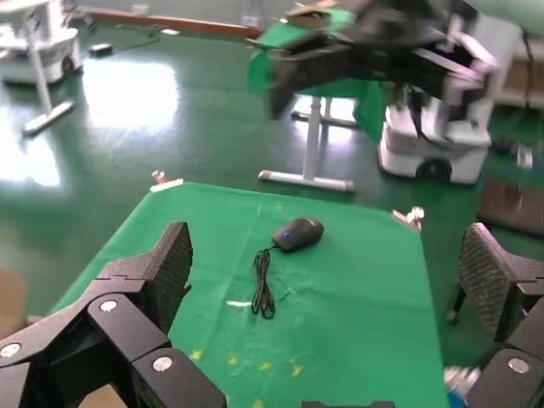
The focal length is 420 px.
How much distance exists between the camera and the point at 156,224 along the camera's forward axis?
27.92 inches

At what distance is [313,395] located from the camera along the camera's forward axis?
0.47 meters

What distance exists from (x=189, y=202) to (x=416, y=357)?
44.9cm

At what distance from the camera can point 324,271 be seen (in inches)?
24.34

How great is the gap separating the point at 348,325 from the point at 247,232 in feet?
0.75

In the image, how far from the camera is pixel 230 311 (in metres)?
0.57

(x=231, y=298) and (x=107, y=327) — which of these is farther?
(x=231, y=298)

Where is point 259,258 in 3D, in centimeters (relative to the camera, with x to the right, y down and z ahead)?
(-1.8, 8.2, 64.0)

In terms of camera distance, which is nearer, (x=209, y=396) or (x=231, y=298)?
(x=209, y=396)

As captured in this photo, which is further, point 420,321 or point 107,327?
point 420,321

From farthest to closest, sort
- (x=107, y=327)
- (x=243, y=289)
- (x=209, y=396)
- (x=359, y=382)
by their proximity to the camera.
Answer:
(x=243, y=289)
(x=359, y=382)
(x=107, y=327)
(x=209, y=396)

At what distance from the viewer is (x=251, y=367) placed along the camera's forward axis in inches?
19.98

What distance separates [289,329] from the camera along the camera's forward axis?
54.6 centimetres

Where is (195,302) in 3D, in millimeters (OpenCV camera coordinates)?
(-104, 137, 586)

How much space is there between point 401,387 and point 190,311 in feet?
0.94

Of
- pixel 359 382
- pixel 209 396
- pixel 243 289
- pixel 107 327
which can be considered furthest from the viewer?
pixel 243 289

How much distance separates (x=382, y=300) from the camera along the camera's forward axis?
57.4cm

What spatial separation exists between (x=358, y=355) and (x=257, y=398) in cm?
13.3

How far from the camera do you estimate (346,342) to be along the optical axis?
1.729 ft

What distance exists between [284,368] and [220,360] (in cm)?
7.9

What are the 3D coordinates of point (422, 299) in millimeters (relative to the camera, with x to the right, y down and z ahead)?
(210, 134, 573)

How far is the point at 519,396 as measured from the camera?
0.239 ft

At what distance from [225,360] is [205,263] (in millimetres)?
167
